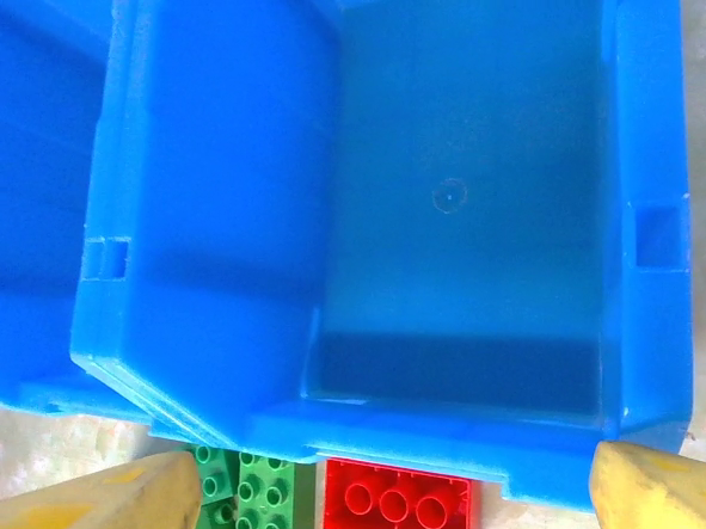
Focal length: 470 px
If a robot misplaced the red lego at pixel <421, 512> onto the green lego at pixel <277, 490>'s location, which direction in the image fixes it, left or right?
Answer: right
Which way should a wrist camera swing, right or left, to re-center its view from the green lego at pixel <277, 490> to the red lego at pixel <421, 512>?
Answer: right
